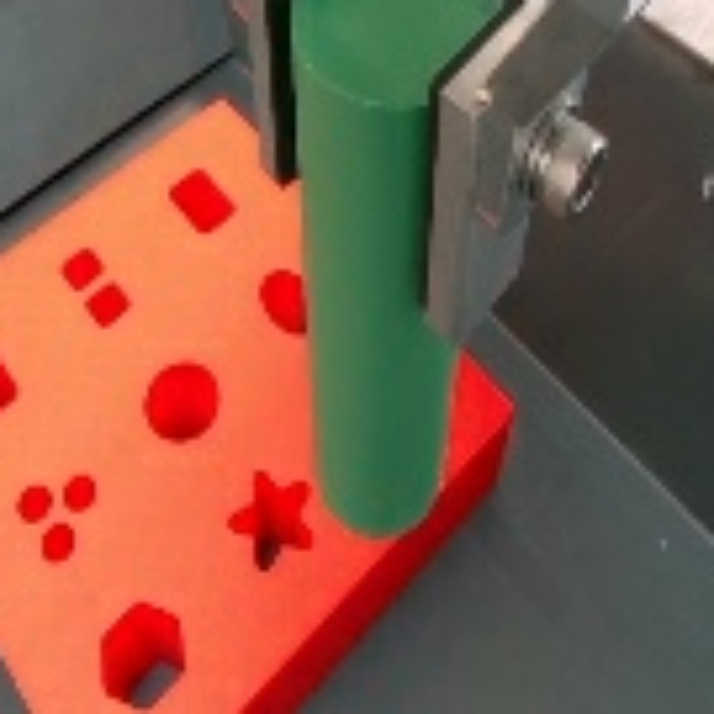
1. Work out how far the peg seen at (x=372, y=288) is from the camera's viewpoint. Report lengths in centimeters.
14.1
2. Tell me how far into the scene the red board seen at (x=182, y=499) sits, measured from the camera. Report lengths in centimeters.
36.6
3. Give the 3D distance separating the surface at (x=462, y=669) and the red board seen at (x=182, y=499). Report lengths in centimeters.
14.3
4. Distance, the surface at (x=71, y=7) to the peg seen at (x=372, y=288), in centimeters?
45.7
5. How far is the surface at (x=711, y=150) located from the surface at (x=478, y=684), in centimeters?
20.9
